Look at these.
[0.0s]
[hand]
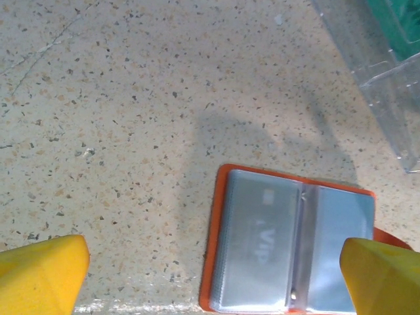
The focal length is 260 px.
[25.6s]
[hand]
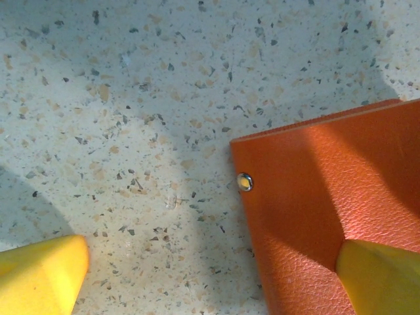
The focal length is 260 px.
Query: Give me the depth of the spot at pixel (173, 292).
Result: The spot at pixel (173, 292) sits about 3.9 in away.
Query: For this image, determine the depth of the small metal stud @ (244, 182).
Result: That's 3.3 in.
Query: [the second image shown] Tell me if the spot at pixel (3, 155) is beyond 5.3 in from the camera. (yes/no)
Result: no
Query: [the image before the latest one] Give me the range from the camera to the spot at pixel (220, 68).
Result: It's roughly 7.7 in from the lens.
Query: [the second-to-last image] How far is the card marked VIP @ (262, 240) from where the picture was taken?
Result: It's about 7.1 in away.
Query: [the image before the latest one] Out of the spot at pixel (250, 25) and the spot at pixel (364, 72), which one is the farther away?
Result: The spot at pixel (364, 72), by depth.
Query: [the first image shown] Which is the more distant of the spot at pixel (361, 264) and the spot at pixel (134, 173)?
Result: The spot at pixel (134, 173) is deeper.
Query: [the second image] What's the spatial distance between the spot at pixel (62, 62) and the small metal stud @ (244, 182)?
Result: Close to 2.9 in.
